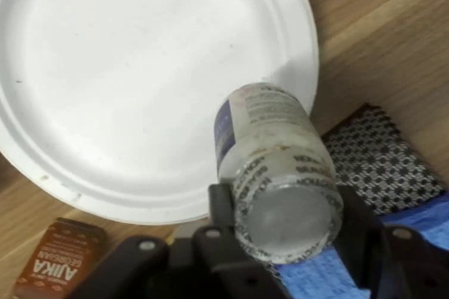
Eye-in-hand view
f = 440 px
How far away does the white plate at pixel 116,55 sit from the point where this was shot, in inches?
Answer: About 11.0in.
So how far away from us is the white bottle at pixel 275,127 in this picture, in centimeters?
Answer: It's about 16.5cm away.
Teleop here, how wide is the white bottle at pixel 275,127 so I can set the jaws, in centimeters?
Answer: About 3.8cm across.
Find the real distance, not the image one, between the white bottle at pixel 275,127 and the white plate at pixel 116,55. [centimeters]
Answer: That's roughly 15.0cm.
